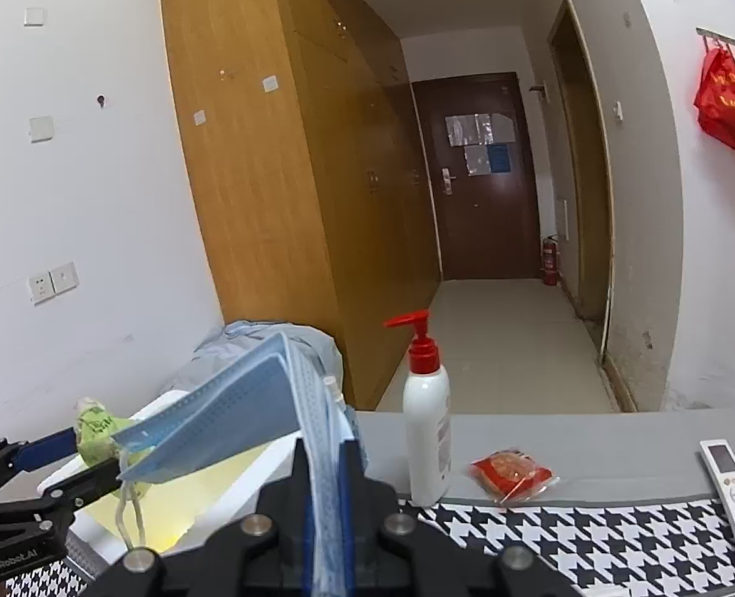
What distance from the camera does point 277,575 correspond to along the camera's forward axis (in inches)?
2.37

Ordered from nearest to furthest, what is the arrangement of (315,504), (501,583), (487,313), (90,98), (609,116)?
(501,583) → (315,504) → (90,98) → (609,116) → (487,313)

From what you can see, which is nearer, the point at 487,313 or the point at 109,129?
the point at 109,129

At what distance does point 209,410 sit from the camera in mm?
128

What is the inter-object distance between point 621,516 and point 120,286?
147.1 centimetres

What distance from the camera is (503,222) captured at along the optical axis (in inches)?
140.32

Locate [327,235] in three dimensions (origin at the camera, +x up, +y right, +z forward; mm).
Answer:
(242, -148, 1451)

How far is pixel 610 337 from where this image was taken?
5.926ft

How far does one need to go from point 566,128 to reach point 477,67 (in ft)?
4.531

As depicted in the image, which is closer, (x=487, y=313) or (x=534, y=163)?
(x=487, y=313)

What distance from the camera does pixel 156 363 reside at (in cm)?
130.1

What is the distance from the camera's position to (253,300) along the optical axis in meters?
1.627

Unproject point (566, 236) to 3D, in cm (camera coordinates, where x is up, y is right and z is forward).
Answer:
(55.7, 166.9, 288.3)

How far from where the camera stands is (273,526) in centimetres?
7.0

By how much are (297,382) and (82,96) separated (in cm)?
152.2

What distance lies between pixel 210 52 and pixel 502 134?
2.832 m

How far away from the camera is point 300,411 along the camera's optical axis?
0.105 meters

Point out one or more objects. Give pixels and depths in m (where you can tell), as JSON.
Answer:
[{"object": "box", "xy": [175, 500]}, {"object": "red-pump white bottle", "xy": [426, 432], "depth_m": 0.325}, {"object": "red snack packet", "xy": [510, 472], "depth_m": 0.349}, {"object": "houndstooth-covered table", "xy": [607, 544], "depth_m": 0.251}]
